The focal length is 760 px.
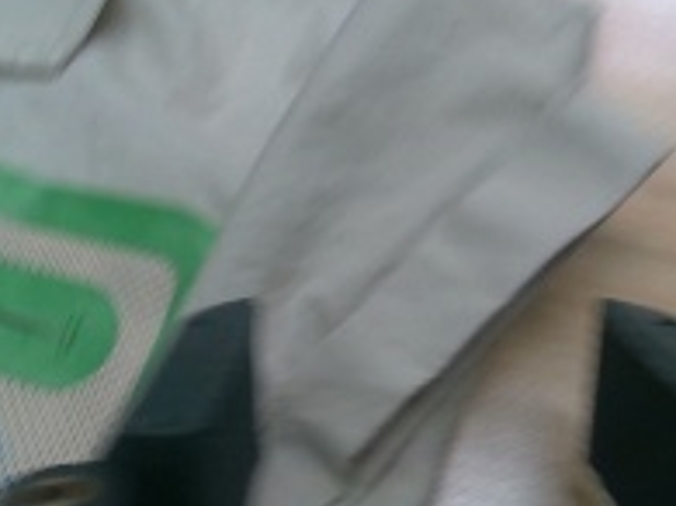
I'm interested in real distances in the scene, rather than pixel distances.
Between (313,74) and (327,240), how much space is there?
47mm

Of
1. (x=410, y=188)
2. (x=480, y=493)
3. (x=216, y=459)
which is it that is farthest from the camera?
(x=410, y=188)

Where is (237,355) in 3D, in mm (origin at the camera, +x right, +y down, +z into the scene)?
(-11, 11, 83)

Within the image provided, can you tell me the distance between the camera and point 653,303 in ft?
0.421

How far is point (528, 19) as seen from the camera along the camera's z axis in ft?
0.540

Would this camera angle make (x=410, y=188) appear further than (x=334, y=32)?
No

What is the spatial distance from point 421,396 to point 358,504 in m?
0.017

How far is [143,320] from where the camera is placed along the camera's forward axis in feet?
0.438

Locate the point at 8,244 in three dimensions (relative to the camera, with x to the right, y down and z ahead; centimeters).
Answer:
(-6.2, -0.1, 14.5)

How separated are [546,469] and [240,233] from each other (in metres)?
0.067

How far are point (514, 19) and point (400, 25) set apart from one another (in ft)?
0.083

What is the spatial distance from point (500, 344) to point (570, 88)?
5.6 centimetres

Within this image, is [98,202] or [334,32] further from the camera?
[334,32]

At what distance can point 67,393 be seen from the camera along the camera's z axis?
0.127m

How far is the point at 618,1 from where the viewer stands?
0.561 ft

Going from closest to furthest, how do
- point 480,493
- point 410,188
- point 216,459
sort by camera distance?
point 216,459, point 480,493, point 410,188

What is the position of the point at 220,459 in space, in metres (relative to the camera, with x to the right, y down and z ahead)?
(-0.012, 0.020, 0.073)

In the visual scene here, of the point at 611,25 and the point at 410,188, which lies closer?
the point at 410,188

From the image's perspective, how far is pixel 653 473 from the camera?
7.7 cm

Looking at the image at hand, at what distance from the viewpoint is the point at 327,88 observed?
5.97 inches

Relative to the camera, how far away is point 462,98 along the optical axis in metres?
0.146

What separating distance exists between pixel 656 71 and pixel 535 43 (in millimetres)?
26

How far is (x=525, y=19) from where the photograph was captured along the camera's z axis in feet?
0.540
